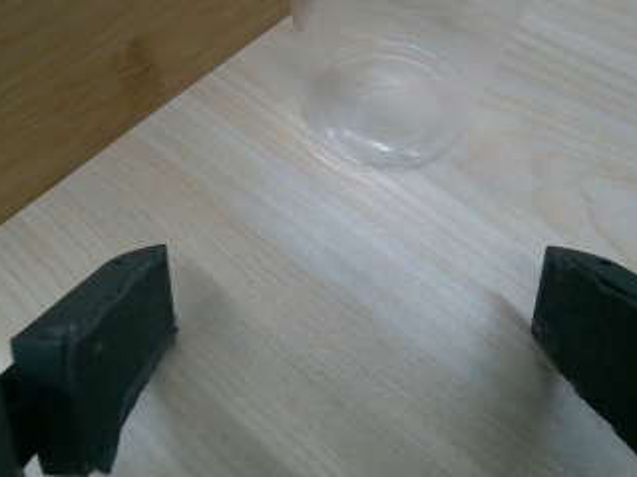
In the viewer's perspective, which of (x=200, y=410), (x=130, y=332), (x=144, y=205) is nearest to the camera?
(x=130, y=332)

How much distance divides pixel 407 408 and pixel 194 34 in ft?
0.387

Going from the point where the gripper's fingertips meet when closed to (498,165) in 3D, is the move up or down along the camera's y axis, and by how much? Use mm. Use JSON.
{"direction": "up", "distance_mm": 27}

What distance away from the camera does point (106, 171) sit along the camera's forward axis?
12.3cm

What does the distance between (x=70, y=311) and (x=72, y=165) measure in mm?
75

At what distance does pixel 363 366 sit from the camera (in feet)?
0.319

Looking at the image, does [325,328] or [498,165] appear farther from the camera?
[498,165]

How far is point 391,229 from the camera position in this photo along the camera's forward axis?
115 millimetres

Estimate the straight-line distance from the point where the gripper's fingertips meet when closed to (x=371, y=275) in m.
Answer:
0.007

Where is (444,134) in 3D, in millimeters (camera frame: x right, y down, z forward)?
(36, -30, 124)

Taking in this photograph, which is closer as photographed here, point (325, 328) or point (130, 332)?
point (130, 332)

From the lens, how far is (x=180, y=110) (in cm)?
13.4

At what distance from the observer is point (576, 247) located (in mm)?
113

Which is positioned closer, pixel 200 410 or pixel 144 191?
pixel 200 410

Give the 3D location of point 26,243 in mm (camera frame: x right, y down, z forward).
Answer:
(-76, 1, 112)

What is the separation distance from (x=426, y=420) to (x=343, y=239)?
0.155 feet

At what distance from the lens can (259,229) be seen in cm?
11.5

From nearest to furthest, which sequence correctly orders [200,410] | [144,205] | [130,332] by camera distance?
1. [130,332]
2. [200,410]
3. [144,205]

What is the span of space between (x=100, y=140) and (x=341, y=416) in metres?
0.100

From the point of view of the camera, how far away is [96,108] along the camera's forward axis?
117mm

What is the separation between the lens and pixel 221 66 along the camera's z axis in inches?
5.66

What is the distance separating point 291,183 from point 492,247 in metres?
0.056

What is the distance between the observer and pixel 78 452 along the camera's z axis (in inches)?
2.27

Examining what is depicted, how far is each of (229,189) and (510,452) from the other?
0.092 metres

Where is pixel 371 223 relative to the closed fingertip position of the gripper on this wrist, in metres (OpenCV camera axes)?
(0.006, -0.010, 0.003)

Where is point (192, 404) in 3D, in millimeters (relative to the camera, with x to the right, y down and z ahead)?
(-28, 36, 94)

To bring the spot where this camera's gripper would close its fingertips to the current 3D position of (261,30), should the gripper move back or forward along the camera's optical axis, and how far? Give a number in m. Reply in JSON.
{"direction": "forward", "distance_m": 0.038}
